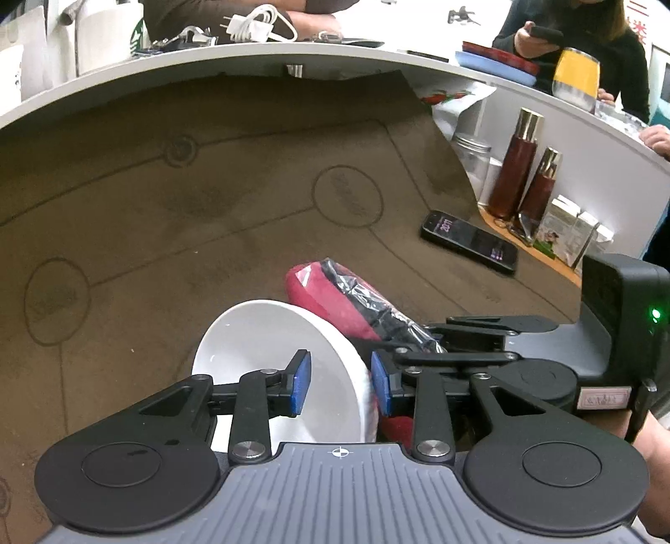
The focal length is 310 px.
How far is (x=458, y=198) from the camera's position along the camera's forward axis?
1.471ft

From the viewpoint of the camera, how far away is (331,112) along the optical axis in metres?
0.41

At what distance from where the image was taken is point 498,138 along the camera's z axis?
0.47 metres

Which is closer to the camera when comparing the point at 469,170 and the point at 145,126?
the point at 145,126

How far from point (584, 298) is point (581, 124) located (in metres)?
0.41

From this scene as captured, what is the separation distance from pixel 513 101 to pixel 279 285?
50.3cm

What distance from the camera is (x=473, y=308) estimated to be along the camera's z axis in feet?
1.04

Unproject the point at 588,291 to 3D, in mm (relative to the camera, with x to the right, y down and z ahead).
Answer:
(142, 4, 136)

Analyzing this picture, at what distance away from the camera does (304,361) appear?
12.0 centimetres

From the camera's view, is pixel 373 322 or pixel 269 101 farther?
pixel 269 101

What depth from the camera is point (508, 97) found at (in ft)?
1.39

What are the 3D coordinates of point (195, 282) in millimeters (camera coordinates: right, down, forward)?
(-151, -3, 300)

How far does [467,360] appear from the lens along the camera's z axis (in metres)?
0.15

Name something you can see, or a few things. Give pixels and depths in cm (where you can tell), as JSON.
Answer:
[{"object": "black phone", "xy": [468, 240], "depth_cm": 39.3}, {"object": "cloth", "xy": [335, 297], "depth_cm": 19.9}, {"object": "raised white counter", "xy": [292, 55]}, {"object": "brown printed mat", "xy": [167, 209], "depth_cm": 30.4}, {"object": "white bowl", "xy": [268, 347], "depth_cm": 17.5}]

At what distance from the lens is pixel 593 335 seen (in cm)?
12.1

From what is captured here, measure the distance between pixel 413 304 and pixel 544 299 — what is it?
7.26 inches

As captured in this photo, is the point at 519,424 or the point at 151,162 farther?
the point at 151,162

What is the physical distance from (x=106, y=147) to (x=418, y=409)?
1.238ft
